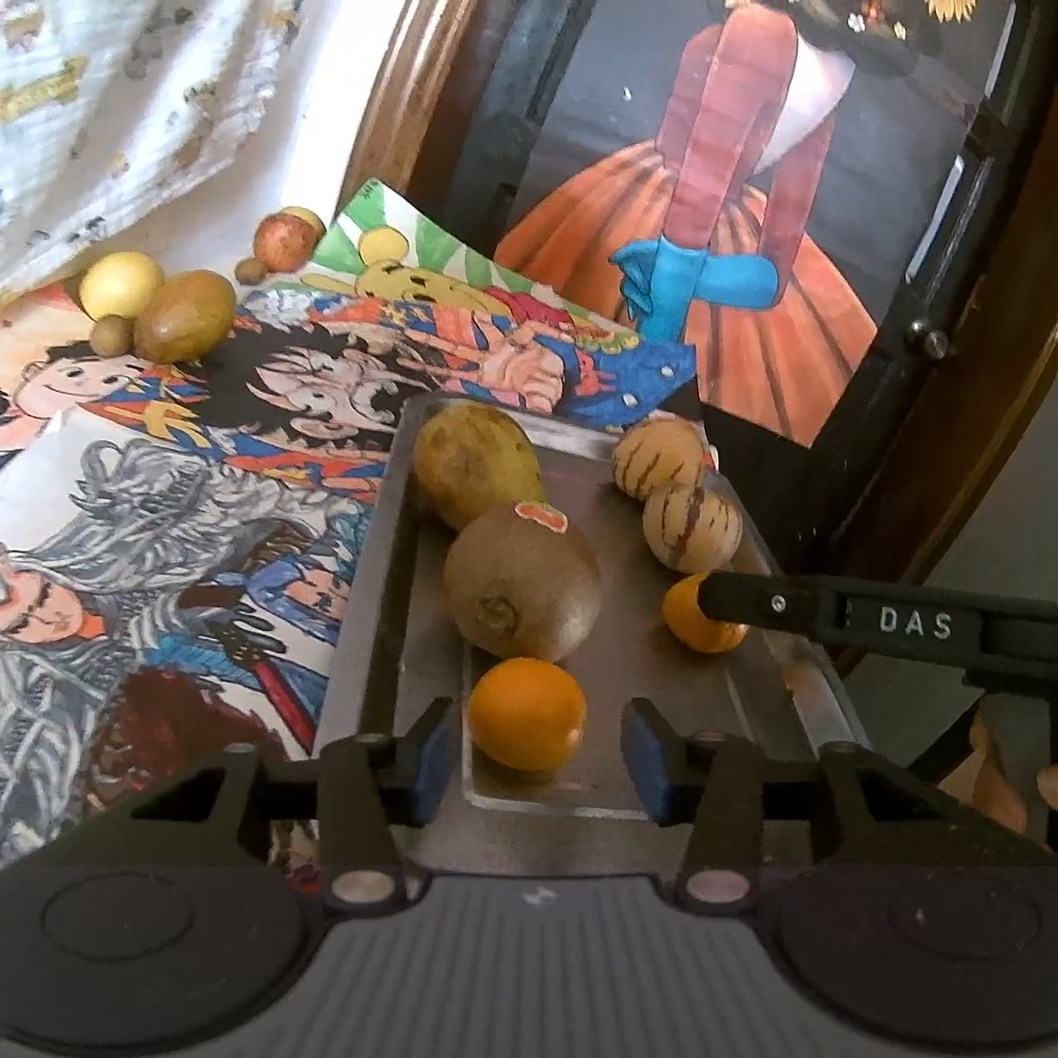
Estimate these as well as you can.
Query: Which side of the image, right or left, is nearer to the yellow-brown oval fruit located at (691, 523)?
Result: right
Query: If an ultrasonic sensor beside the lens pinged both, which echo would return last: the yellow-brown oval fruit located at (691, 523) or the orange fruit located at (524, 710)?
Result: the yellow-brown oval fruit
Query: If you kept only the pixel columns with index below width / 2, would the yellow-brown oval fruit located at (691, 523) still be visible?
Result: no
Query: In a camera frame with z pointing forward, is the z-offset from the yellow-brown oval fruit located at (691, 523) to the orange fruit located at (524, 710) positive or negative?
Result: negative
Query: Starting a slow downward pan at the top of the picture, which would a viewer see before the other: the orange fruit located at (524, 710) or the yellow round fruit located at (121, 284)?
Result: the yellow round fruit
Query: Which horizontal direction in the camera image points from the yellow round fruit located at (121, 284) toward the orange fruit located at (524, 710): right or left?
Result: right
